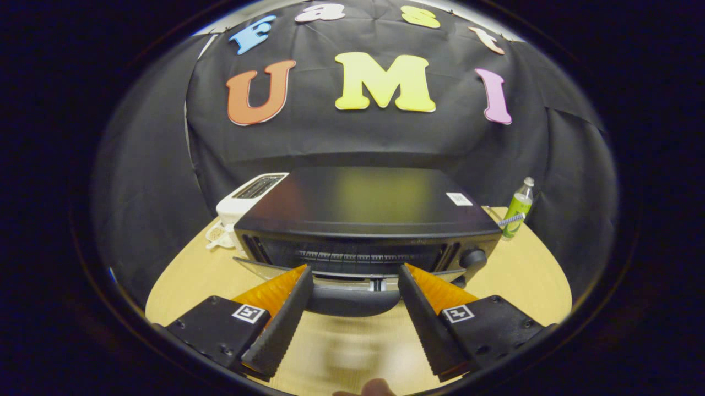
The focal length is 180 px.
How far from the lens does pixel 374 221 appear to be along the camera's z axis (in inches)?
7.20

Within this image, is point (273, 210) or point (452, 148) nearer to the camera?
point (273, 210)

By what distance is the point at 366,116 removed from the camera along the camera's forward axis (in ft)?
1.765

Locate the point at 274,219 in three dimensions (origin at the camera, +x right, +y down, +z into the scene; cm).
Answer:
(-9.5, 2.5, 18.6)

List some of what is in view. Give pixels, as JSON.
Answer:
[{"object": "tabletop", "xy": [523, 275]}, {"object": "white toaster", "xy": [248, 198]}, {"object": "toaster oven door", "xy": [352, 279]}]

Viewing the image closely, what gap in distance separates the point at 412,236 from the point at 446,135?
22.33 inches

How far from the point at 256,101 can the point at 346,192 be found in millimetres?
625

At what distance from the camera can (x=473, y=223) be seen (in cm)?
17.0

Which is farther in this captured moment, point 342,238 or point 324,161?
point 324,161

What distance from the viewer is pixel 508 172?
0.585 m

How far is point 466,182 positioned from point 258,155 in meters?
0.842

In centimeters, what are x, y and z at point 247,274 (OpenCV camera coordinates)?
(-24.7, 18.9, 30.5)

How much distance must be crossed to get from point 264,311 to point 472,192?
0.798 metres

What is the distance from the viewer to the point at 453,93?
46.7 cm

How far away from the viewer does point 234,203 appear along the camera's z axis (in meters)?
0.287

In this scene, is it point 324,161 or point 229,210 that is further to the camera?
point 324,161

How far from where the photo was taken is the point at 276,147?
0.586m

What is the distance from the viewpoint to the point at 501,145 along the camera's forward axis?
53.4 cm
